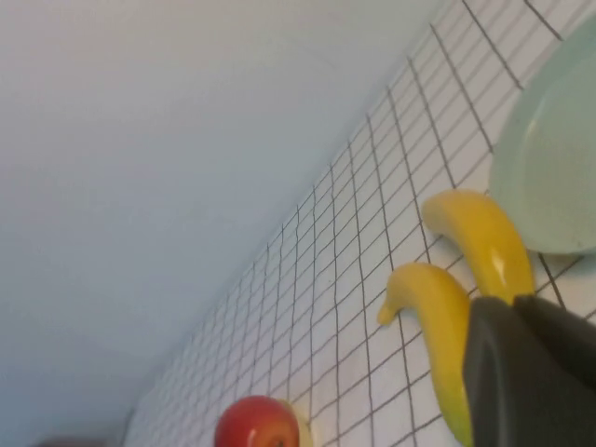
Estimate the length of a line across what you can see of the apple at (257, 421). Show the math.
Physical size ≈ 7.8 cm
Opposite edges: (218, 421), (296, 421)
Size in pixels = 296 - 218 = 78 px
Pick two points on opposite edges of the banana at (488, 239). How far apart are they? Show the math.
Physical size ≈ 4.0 cm
Opposite edges: (466, 258), (510, 221)
Size in pixels = √((510 - 466)² + (258 - 221)²) = 57 px
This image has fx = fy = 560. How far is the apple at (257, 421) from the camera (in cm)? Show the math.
Distance from the camera = focal length · physical size / size in pixels = 560 · 7.8 / 78 = 56.0 cm
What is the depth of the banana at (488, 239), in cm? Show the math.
Distance from the camera = focal length · physical size / size in pixels = 560 · 4.0 / 57 = 39.3 cm
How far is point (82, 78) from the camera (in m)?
0.800
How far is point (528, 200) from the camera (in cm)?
43.8
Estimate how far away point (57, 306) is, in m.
1.092
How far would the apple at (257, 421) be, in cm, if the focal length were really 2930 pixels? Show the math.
Distance from the camera = focal length · physical size / size in pixels = 2930 · 7.8 / 78 = 293.0 cm
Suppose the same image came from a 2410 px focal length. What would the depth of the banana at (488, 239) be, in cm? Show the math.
Distance from the camera = focal length · physical size / size in pixels = 2410 · 4.0 / 57 = 169.1 cm
